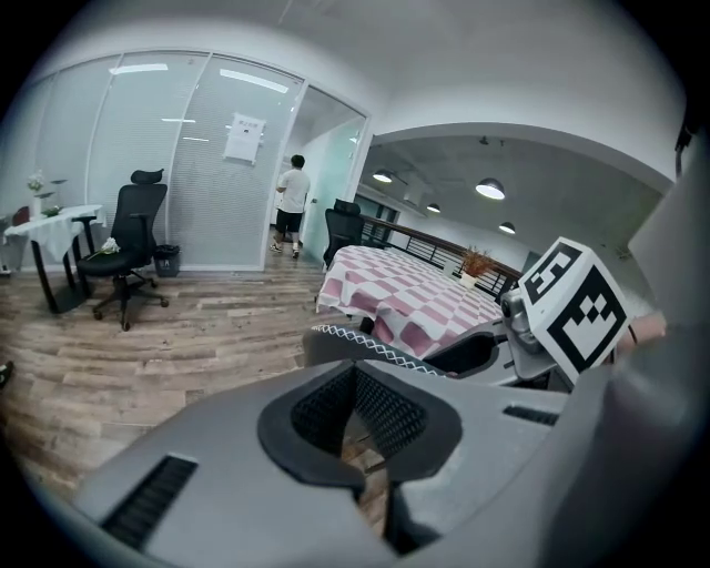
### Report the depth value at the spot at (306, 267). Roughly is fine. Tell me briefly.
About 2.5 metres from the camera.

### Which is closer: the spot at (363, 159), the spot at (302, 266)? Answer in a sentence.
The closer one is the spot at (363, 159).

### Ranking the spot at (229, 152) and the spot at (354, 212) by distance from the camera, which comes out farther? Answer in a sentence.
I think the spot at (354, 212).

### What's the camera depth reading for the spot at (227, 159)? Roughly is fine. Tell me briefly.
Maybe 1.2 metres.

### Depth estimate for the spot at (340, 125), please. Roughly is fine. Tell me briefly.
Depth: 2.2 metres.

